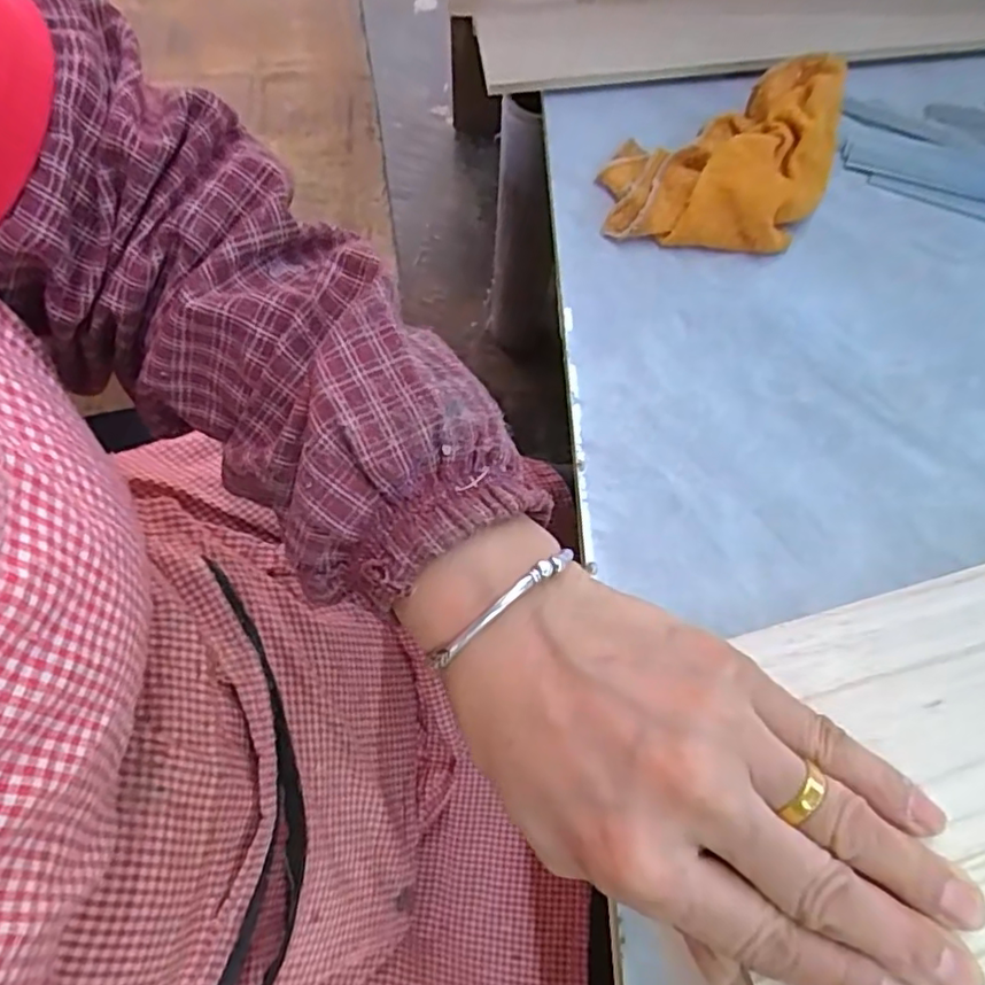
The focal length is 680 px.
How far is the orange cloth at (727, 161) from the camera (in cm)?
41.3
